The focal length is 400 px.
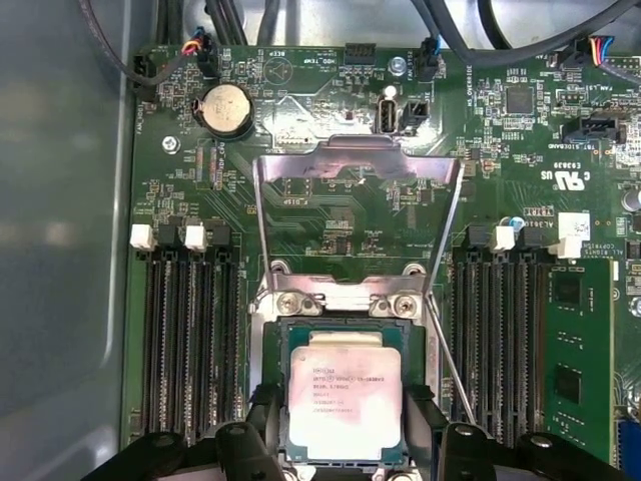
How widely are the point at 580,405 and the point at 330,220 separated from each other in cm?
11.2

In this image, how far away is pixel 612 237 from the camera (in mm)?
163

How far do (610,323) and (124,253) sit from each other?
0.585ft

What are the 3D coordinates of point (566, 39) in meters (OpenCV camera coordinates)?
(0.100, -0.082, 0.158)

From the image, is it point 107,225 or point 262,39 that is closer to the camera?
point 107,225

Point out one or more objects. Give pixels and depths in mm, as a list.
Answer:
- cpu (346, 385): 152 mm

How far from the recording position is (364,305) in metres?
0.157

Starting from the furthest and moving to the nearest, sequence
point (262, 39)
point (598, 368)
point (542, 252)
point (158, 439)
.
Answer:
point (262, 39) > point (542, 252) > point (598, 368) > point (158, 439)

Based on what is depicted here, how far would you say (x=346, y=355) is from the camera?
0.500ft

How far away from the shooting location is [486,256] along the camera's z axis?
0.156 metres

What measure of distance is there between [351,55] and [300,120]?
1.34 inches

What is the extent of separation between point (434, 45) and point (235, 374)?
14.9 cm

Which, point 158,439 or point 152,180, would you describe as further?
point 152,180

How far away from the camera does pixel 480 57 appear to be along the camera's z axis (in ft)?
0.507

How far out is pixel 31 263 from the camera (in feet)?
0.373

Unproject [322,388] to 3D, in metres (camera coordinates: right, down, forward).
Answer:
(0.001, 0.055, 0.152)

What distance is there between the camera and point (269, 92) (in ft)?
0.550

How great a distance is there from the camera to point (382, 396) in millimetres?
152
